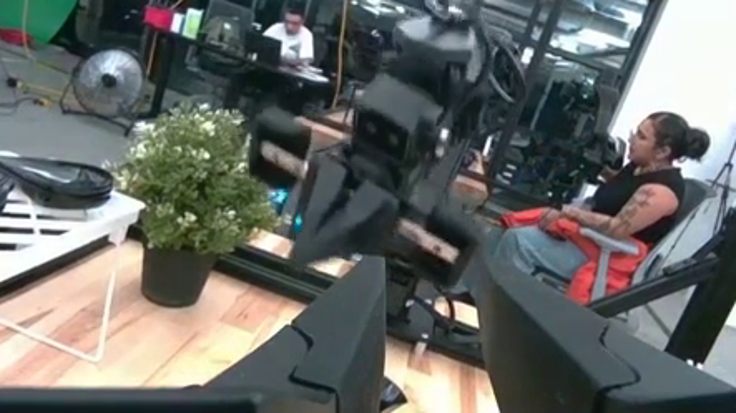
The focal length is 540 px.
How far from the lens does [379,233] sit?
38.0cm

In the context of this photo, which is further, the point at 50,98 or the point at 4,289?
the point at 50,98

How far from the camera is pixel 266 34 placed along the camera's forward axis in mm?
3823

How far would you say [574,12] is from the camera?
407.2 cm

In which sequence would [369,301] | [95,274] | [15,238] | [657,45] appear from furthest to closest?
[657,45], [95,274], [15,238], [369,301]

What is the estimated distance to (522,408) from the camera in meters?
0.081

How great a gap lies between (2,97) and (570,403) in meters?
4.320

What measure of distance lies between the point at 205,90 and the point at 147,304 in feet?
11.950

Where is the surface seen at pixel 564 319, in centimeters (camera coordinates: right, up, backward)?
(2.8, -1.6, -7.6)

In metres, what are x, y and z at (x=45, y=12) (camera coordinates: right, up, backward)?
(-2.680, 1.622, -4.486)

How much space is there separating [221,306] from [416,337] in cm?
23.4

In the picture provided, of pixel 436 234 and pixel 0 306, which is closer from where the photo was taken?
pixel 436 234

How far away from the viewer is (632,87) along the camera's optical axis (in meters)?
3.844

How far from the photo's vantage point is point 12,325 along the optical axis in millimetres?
489

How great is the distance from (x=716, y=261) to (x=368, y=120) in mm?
469

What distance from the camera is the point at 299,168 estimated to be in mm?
389

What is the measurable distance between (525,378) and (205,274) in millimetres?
558

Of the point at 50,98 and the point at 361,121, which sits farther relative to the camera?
the point at 50,98

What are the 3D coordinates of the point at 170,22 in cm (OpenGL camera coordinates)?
(-139.9, 131.1, -381.4)

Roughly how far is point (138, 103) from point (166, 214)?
12.092ft

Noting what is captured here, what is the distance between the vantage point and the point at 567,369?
65 millimetres

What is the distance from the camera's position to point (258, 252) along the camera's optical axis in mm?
758

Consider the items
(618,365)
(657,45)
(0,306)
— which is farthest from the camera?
(657,45)
